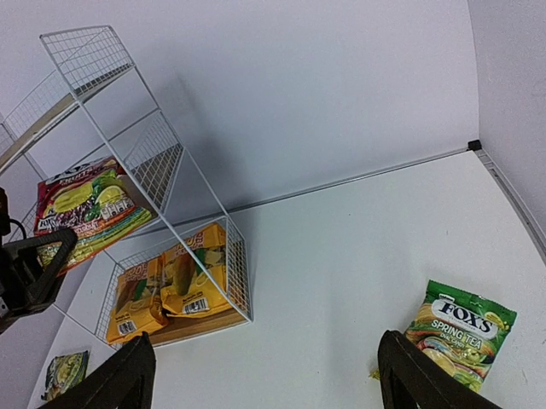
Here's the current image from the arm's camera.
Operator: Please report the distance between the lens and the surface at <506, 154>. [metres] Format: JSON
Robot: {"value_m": 0.428}
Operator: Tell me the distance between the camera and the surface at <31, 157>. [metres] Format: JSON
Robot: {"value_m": 0.706}
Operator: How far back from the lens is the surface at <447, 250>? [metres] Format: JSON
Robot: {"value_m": 0.398}
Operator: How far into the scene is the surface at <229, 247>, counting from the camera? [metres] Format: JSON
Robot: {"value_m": 0.522}
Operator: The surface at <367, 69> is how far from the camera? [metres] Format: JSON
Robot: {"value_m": 0.488}
